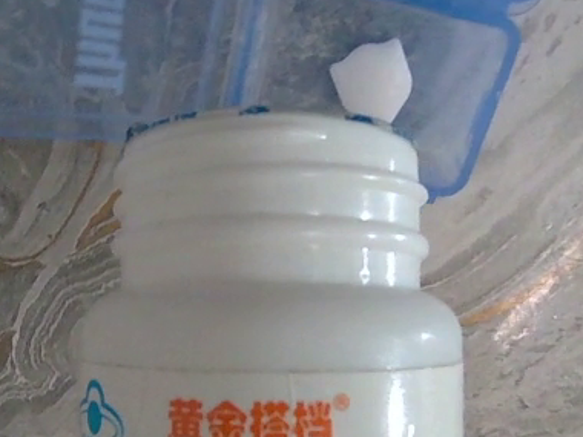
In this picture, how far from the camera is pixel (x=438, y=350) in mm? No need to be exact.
63 mm
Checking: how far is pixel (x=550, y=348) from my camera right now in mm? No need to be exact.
127 mm
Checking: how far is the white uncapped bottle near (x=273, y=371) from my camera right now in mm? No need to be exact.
55 mm
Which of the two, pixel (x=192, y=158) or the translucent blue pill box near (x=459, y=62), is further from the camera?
the translucent blue pill box near (x=459, y=62)
